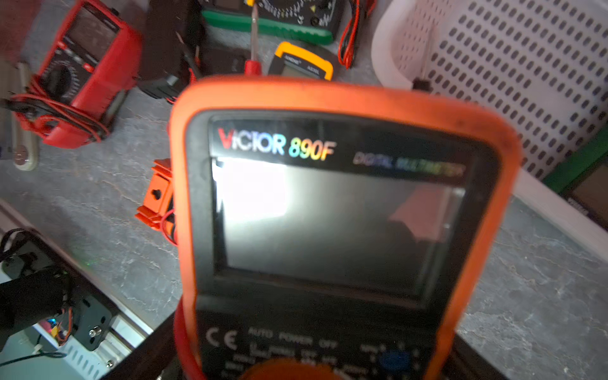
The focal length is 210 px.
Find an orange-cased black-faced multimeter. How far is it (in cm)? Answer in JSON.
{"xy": [343, 189], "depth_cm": 5.2}
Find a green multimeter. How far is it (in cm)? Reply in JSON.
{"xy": [305, 20], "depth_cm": 24.4}
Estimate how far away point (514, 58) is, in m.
0.232
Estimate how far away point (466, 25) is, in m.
0.240
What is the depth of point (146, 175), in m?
0.305
